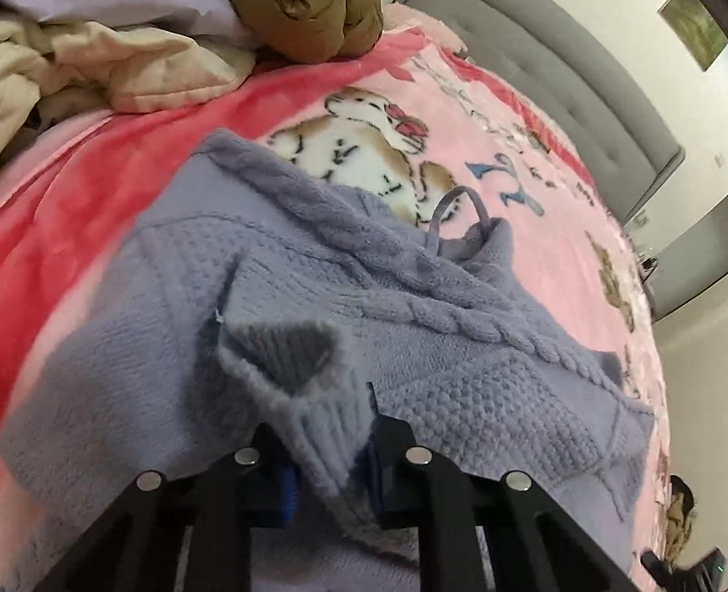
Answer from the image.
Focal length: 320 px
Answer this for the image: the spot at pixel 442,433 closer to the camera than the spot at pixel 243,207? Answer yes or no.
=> yes
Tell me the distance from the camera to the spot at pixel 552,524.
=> roughly 5.1 cm
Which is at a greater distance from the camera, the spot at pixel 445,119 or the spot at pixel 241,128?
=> the spot at pixel 445,119
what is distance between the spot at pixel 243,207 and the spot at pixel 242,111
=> roughly 15.8 cm
